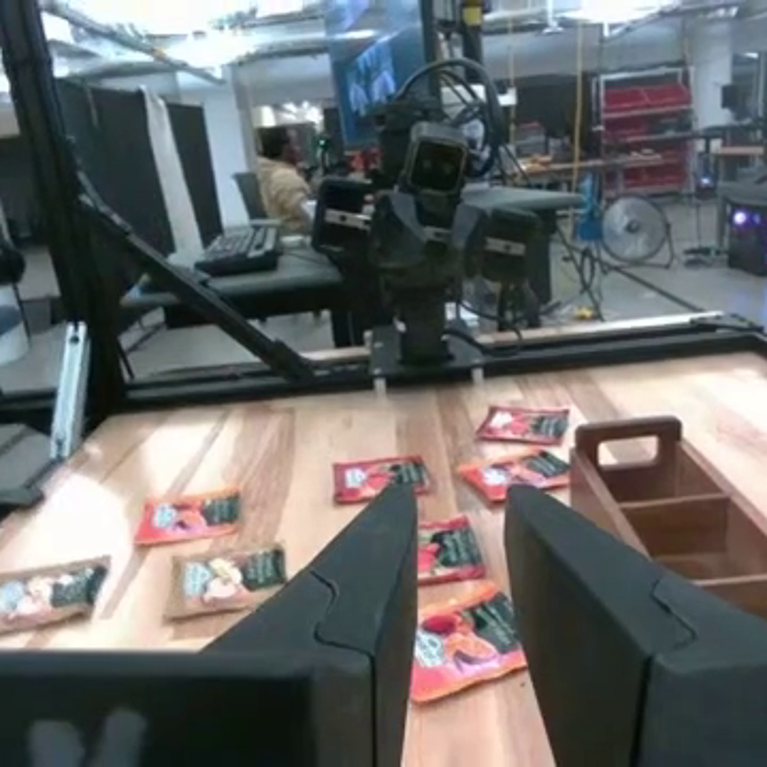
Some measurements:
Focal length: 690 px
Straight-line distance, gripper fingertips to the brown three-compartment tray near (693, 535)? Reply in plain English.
Distance from the claw tips to the brown three-compartment tray near (693, 535) is estimated at 13 in.
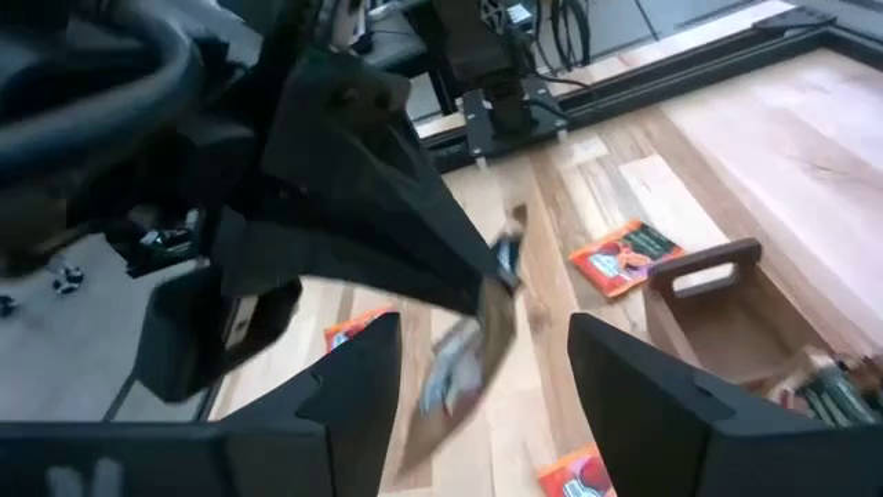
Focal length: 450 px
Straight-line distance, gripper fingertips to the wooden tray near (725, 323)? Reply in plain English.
Distance from the claw tips to the wooden tray near (725, 323) is estimated at 11 in.
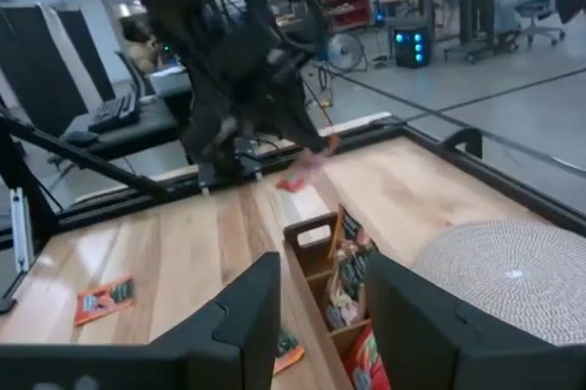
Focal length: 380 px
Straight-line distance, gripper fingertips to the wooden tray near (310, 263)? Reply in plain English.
Distance from the claw tips to the wooden tray near (310, 263) is estimated at 14 in.
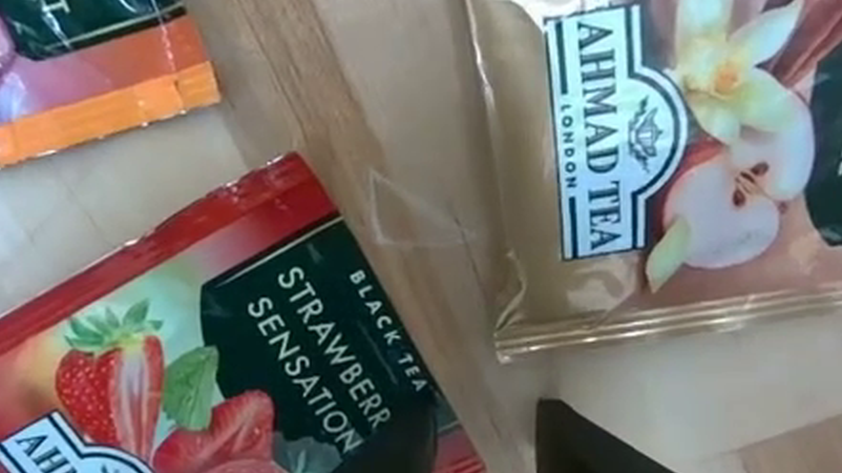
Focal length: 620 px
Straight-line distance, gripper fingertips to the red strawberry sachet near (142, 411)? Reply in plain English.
Distance from the claw tips to the red strawberry sachet near (142, 411) is estimated at 2 in.
